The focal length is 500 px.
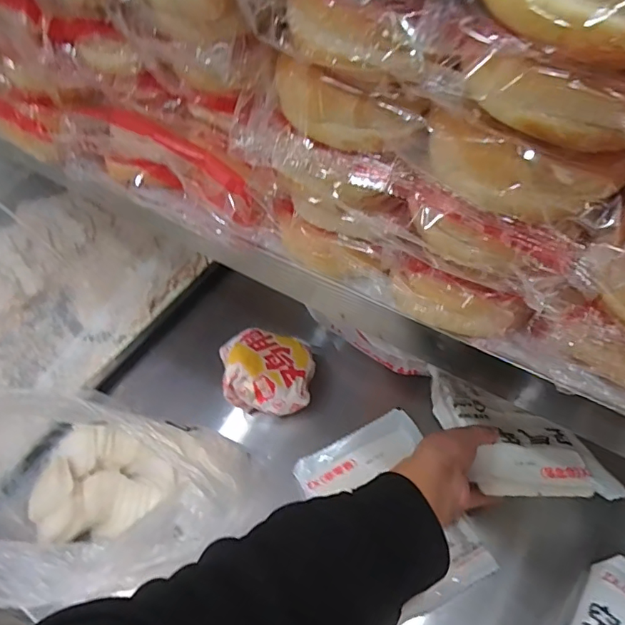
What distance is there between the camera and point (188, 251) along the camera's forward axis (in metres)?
0.74

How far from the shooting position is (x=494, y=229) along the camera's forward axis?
22.6 cm

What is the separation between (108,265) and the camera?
0.73 m

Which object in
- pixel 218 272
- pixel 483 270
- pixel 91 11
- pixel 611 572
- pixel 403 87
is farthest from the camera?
pixel 218 272

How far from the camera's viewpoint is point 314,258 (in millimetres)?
354

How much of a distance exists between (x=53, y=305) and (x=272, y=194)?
0.54 m

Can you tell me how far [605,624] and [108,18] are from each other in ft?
1.93

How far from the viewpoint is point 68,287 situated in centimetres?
74.7

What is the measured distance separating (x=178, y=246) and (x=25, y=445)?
32.1 centimetres

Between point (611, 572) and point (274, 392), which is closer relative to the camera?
point (611, 572)

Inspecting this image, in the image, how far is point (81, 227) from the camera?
2.558 ft

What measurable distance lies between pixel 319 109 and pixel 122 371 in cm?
51.7

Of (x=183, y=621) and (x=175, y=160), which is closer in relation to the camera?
(x=183, y=621)

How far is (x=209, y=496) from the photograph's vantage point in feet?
1.24

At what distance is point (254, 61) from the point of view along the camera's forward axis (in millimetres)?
254

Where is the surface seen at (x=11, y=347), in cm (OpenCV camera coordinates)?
(-40.9, 4.8, 68.0)

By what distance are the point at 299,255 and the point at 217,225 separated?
0.07 metres

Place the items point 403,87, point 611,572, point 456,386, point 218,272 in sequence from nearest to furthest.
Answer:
point 403,87, point 611,572, point 456,386, point 218,272

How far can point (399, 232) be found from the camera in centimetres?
27.6

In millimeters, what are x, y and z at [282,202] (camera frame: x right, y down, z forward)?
(-20, -74, 335)

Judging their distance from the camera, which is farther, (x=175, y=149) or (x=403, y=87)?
(x=175, y=149)

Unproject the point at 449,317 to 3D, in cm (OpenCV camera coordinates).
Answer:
(8.5, 0.3, 31.1)

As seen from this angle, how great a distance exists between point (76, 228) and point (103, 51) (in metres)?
0.49
